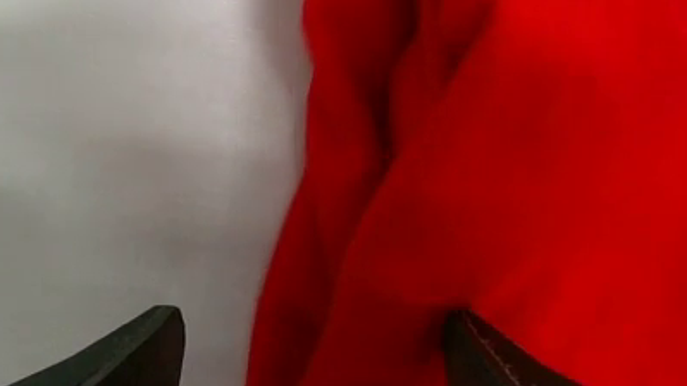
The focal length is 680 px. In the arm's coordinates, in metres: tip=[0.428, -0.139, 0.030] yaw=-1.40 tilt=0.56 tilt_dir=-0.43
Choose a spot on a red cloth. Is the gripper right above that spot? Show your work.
Red cloth: at (606, 90)
Spot straight below the gripper: (310, 323)
Offset right in the image ≈ 0.057 m
Offset up in the image ≈ 0.051 m
Image right, in the arm's axes = (cos(yaw), sin(yaw)) = (cos(-1.40), sin(-1.40)) = (0.170, -0.985)
Image up, in the arm's axes = (-sin(yaw), cos(yaw)) = (0.985, 0.170)
Move = offset right × image right + offset up × image up = 0.057 × (0.170, -0.985) + 0.051 × (0.985, 0.170) = (0.060, -0.047) m
New position = tip + move = (0.428, -0.139) + (0.060, -0.047) = (0.488, -0.186) m
Distance to move = √(0.060² + (-0.047)²) = 0.076 m
Lined up (within 0.02 m)? 0.076 ≥ 0.02, so no
